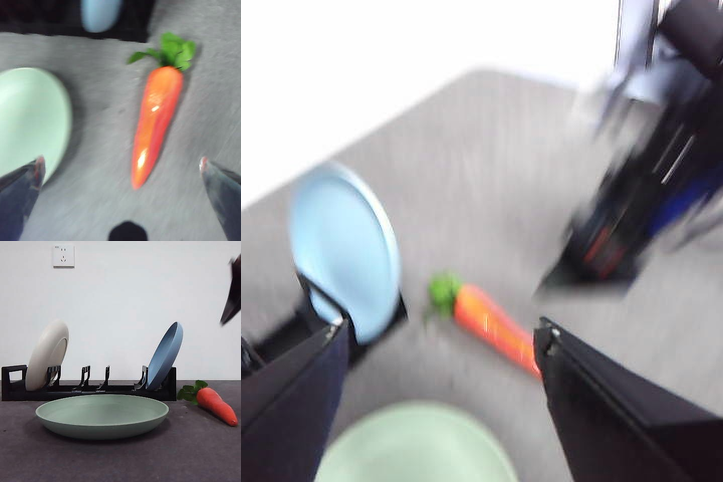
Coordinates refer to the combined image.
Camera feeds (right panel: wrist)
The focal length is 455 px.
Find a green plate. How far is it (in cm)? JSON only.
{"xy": [416, 446], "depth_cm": 46.2}
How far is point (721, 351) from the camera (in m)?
0.485
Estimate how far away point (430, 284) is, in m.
0.574
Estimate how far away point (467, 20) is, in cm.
104.8
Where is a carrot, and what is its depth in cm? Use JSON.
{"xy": [495, 323], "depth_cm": 52.1}
